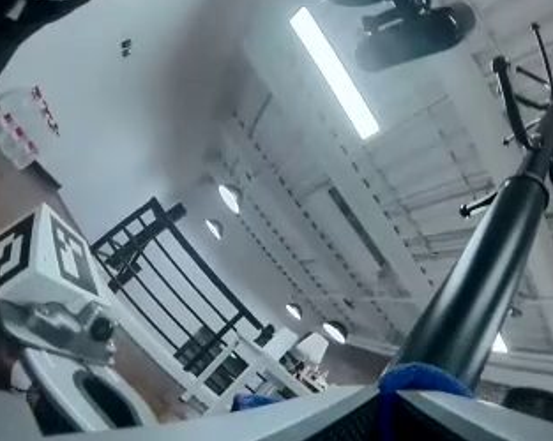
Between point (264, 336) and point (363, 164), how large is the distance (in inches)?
88.59

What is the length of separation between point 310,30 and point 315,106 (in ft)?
4.378

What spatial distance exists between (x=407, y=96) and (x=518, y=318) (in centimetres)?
300.3

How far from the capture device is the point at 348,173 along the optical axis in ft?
10.741

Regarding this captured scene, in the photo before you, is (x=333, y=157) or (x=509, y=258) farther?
(x=333, y=157)

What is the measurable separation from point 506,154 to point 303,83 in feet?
8.208

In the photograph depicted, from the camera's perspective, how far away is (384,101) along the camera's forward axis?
242.1cm

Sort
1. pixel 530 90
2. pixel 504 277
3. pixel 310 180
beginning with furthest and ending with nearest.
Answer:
pixel 310 180 → pixel 530 90 → pixel 504 277

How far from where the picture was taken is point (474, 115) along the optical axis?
1463 mm

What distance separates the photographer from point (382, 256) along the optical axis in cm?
343.7

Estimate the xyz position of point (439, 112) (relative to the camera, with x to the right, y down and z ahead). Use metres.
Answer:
(1.320, -1.012, 1.973)

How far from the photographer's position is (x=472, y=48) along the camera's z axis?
1.472 m

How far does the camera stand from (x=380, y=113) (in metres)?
2.529

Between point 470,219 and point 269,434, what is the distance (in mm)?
2902

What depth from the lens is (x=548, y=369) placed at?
5.720ft

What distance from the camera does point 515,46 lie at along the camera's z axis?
3.937ft

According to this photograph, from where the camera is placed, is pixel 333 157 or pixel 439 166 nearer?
pixel 439 166

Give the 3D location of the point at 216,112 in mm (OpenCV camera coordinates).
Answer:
(-1091, -1836, 4786)

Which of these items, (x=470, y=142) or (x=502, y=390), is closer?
(x=470, y=142)

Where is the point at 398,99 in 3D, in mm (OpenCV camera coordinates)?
(1056, -1190, 2272)

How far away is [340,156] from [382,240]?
1217mm

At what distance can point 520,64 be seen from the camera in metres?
1.223

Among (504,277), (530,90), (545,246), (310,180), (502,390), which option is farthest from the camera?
(310,180)
